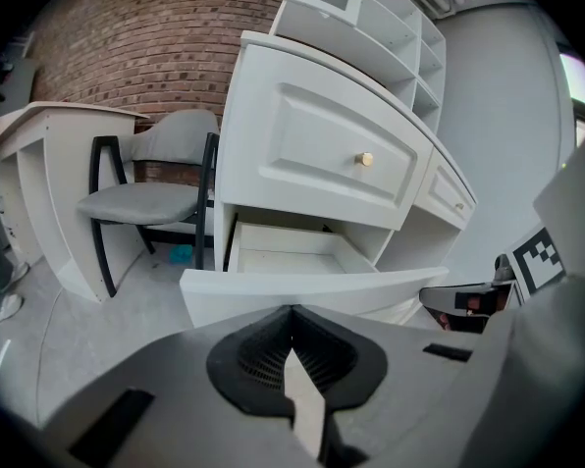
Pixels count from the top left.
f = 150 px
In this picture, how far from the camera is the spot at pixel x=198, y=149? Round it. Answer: 53 centimeters, roughly.
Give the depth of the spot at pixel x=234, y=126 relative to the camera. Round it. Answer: Maybe 15 centimeters.
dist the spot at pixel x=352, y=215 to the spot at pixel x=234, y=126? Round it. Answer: Roughly 23 centimeters.
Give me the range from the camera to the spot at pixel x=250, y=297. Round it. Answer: About 10 centimeters.
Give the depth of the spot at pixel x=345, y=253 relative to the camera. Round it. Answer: That's 45 centimeters.
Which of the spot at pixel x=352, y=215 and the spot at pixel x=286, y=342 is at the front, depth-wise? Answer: The spot at pixel x=286, y=342 is nearer.
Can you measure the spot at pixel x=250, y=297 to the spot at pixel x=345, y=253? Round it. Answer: It's about 40 centimeters.
